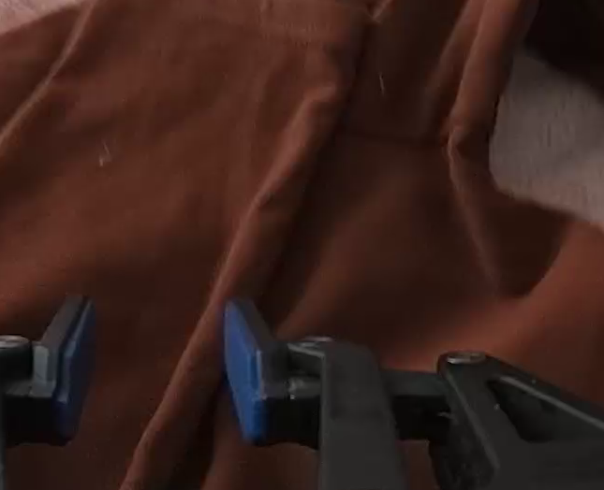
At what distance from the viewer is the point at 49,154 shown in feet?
0.582

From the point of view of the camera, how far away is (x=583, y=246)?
0.582 ft

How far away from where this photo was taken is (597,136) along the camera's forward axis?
19.9cm

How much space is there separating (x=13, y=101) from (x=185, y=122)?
52 millimetres

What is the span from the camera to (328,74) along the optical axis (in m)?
0.191

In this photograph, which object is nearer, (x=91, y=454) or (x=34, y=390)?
(x=34, y=390)

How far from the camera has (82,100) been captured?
18.6 cm

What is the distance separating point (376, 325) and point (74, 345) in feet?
0.272

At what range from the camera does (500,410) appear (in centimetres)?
8.8

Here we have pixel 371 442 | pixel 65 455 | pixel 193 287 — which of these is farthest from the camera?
pixel 193 287

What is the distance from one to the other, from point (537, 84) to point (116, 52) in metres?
0.129

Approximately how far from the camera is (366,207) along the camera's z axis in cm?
18.1

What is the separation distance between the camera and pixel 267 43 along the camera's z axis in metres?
0.196

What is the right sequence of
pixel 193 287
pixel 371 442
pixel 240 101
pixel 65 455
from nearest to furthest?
pixel 371 442
pixel 65 455
pixel 193 287
pixel 240 101

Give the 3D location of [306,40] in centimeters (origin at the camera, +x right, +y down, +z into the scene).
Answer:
(0.2, -5.9, 19.5)

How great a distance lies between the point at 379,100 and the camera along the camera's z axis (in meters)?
0.192

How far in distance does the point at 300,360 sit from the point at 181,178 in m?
0.085

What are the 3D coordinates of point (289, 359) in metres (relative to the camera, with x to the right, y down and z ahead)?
(-0.002, 0.018, 0.107)

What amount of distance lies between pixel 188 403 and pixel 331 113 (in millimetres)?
86

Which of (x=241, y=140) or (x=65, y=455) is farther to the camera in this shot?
(x=241, y=140)

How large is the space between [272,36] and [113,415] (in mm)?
115

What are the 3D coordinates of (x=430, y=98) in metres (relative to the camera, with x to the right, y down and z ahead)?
(0.037, -0.040, 0.192)

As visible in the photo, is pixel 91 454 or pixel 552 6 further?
pixel 552 6
